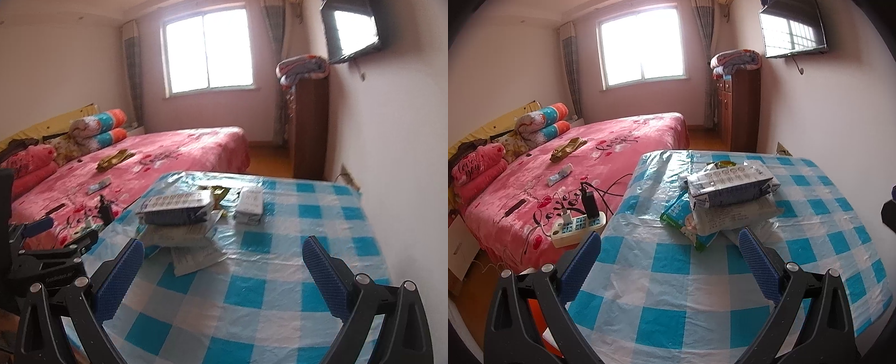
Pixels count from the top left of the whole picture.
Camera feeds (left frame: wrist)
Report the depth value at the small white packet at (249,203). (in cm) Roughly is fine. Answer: 41
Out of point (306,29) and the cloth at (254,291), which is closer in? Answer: cloth at (254,291)
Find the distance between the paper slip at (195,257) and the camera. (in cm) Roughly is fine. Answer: 31
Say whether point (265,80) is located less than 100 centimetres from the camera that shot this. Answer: no
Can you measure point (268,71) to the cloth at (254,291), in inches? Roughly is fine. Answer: 107
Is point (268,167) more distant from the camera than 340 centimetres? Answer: no
